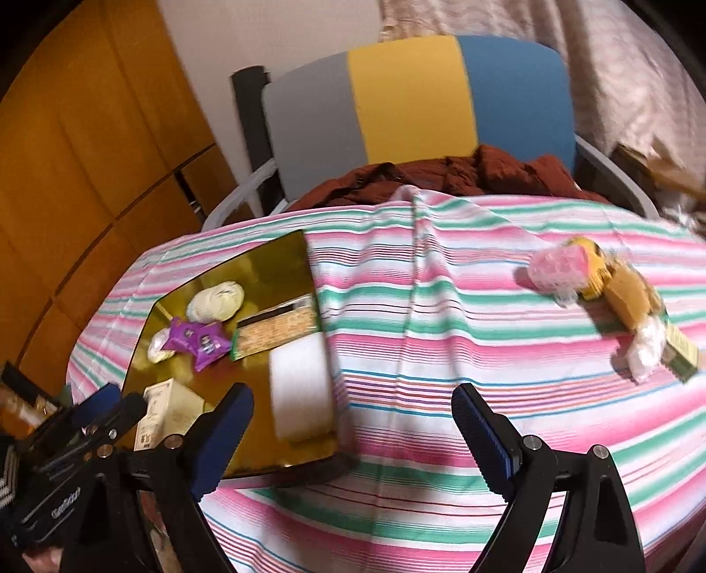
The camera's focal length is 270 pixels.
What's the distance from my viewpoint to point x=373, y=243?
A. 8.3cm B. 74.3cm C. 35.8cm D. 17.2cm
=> C. 35.8cm
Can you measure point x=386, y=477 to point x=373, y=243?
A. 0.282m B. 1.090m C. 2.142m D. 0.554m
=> A. 0.282m
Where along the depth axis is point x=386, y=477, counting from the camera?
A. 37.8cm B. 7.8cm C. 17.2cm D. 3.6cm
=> C. 17.2cm
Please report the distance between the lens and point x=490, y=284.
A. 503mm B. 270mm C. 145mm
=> B. 270mm
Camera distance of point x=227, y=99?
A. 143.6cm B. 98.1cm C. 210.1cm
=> B. 98.1cm
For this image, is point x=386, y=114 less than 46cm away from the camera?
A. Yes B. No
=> B. No
